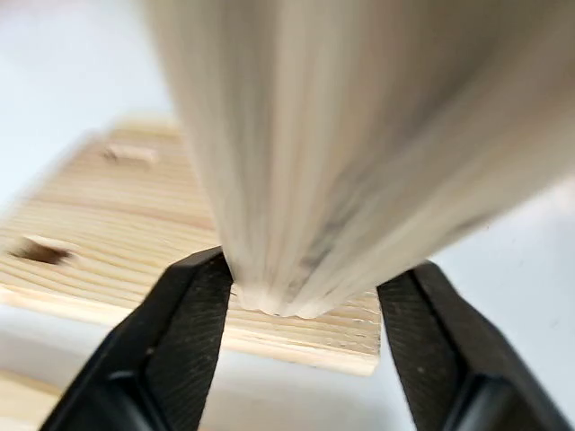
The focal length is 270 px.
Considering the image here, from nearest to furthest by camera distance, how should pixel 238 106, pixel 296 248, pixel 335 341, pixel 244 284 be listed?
pixel 238 106 < pixel 296 248 < pixel 244 284 < pixel 335 341

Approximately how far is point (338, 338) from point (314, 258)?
0.223 ft

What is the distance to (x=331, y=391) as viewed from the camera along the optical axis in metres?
0.123

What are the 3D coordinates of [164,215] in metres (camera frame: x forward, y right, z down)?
(0.162, -0.079, -0.011)

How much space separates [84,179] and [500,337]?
0.224 meters

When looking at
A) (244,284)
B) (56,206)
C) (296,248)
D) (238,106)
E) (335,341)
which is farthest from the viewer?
(56,206)

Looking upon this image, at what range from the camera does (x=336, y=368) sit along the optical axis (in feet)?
0.409

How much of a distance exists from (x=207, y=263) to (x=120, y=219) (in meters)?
0.115

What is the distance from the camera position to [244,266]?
0.080 meters

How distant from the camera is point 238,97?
39 mm

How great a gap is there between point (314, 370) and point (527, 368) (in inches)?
3.78

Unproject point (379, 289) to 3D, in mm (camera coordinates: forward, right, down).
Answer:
(84, 25, 17)

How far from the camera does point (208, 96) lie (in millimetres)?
42

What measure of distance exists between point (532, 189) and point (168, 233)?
156 mm

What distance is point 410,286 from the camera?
0.068 m

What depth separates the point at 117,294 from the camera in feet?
0.432

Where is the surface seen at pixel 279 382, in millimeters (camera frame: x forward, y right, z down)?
(125, -8, 69)

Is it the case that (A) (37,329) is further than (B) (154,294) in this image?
Yes

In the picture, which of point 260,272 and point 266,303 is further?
point 266,303

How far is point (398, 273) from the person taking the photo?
71mm

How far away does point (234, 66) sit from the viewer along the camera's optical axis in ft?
0.121

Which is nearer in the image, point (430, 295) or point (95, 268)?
point (430, 295)
